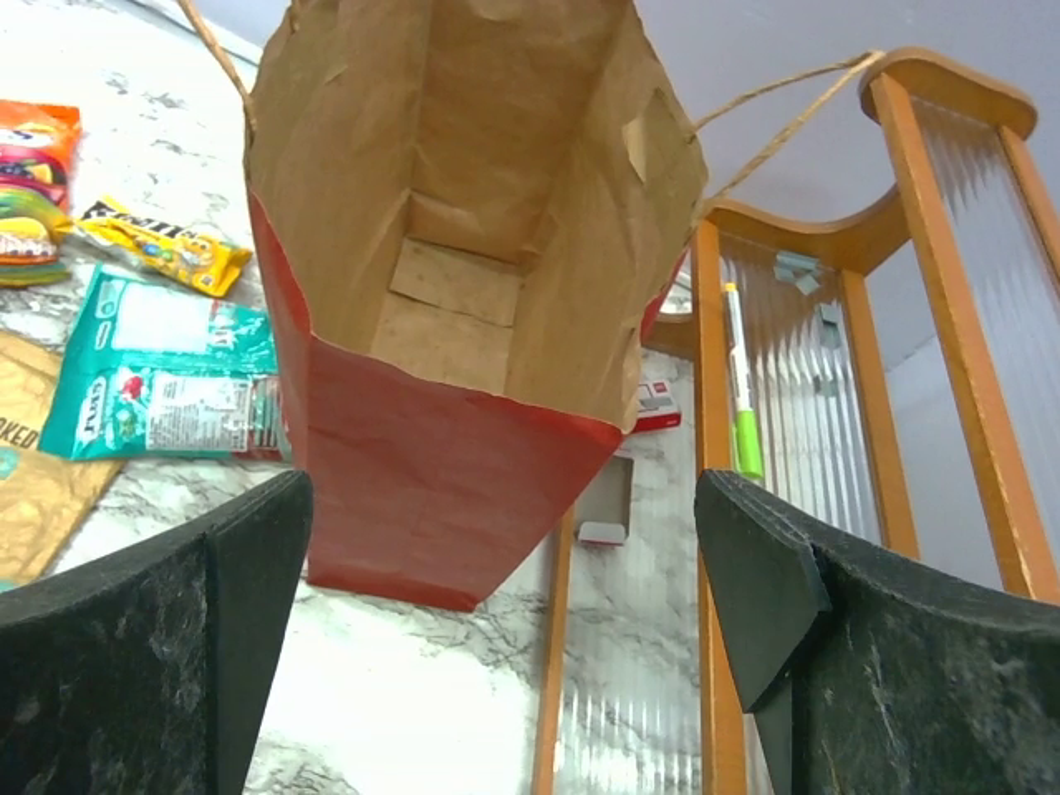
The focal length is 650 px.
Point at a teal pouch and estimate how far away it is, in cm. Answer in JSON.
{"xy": [171, 371], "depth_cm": 42.6}
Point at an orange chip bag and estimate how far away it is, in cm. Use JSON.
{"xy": [38, 133], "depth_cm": 49.0}
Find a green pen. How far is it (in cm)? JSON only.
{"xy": [746, 429], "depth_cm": 38.4}
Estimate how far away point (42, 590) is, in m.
0.08
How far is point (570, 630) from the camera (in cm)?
46.0
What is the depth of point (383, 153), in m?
0.45
